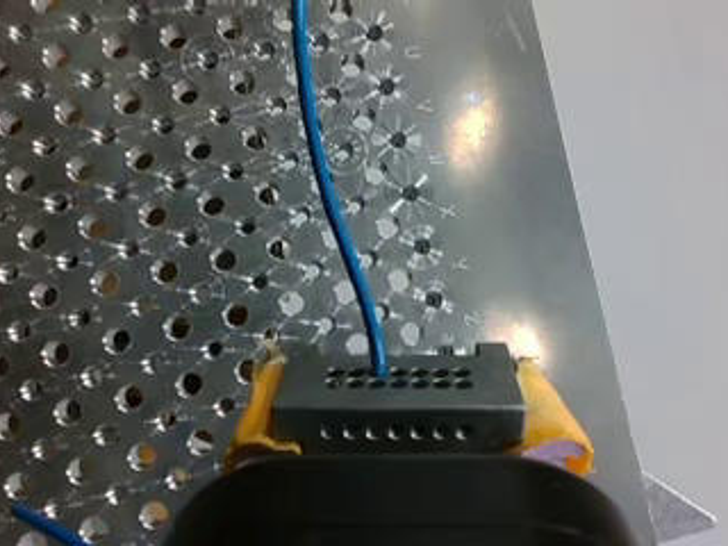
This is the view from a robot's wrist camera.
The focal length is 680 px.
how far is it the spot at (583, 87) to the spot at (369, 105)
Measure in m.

Roughly 0.086 meters

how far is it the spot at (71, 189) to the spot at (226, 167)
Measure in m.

Roughly 0.052 meters

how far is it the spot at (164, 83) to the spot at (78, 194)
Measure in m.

Roughly 0.049 meters

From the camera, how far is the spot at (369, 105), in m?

Roughly 0.251 meters

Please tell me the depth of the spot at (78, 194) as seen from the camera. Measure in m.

Roughly 0.239 meters

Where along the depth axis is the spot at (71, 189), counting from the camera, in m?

Roughly 0.239 meters

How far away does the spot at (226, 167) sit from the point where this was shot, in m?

Roughly 0.245 meters

